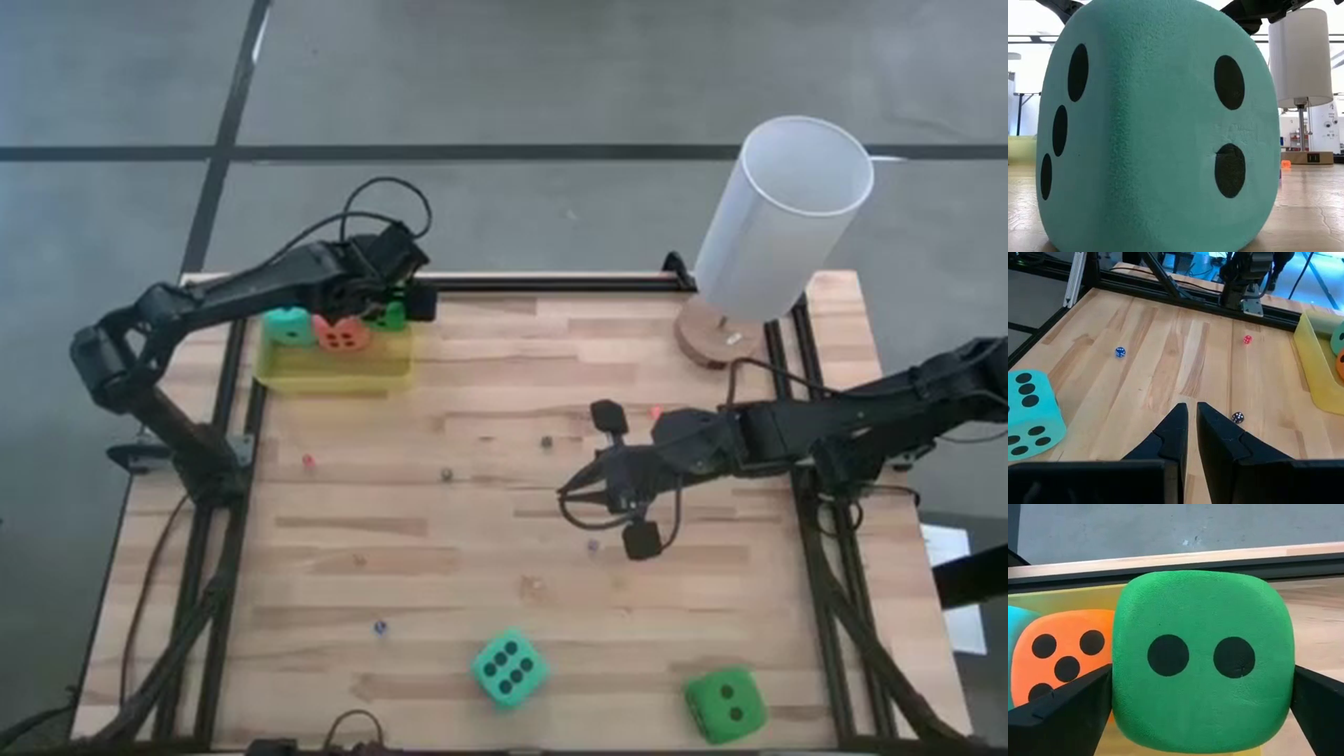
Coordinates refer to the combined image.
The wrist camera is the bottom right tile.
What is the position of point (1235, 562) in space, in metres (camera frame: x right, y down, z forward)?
(0.061, -0.069, 0.229)

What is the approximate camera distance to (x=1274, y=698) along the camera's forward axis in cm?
9.1

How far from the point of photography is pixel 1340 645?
226mm

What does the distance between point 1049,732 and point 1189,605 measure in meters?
0.06

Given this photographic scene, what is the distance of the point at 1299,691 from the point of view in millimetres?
91

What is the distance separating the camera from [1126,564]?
0.24 m

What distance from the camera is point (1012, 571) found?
0.786 ft

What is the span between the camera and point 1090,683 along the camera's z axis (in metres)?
0.08

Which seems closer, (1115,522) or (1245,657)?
(1245,657)

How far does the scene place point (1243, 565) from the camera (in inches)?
8.96

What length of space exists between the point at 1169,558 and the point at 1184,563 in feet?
0.07

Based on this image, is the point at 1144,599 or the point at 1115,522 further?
the point at 1115,522

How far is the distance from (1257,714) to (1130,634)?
0.06 metres

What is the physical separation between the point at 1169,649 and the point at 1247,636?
32 millimetres

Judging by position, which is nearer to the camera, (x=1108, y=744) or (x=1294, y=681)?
(x=1294, y=681)

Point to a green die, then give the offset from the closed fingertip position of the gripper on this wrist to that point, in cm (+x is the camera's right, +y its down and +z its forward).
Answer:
(1201, 656), offset (-0.2, -0.9, -1.7)

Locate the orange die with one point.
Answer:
(1059, 661)

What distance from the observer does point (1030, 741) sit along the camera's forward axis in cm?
5.4

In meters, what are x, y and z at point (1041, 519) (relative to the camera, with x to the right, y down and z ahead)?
(-0.685, -0.561, 1.158)
